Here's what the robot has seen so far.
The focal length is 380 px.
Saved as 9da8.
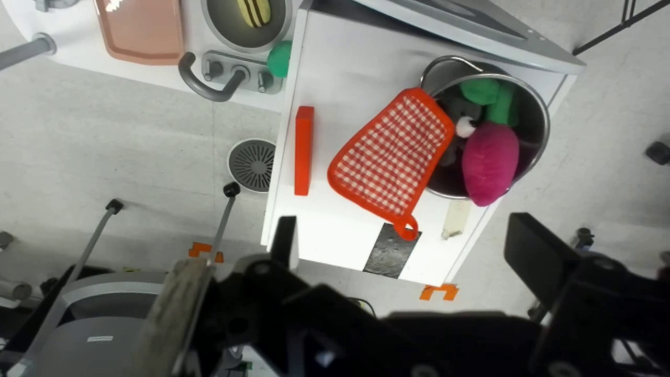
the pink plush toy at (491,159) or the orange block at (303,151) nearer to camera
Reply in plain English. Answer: The pink plush toy is closest.
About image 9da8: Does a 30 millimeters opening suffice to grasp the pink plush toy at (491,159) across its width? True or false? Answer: False
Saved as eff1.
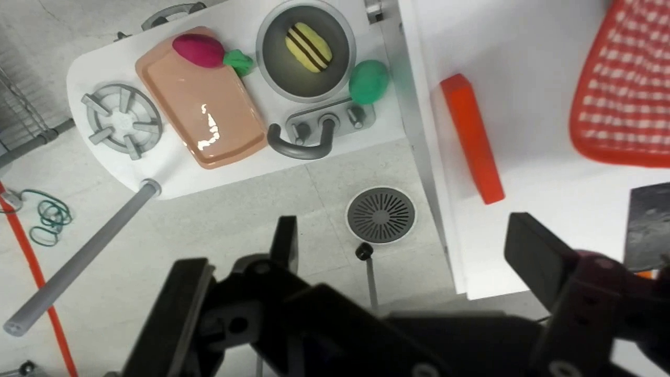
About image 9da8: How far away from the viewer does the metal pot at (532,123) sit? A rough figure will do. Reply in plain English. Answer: That's 335 millimeters.
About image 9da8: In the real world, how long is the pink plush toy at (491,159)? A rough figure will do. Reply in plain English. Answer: Around 74 millimeters long.
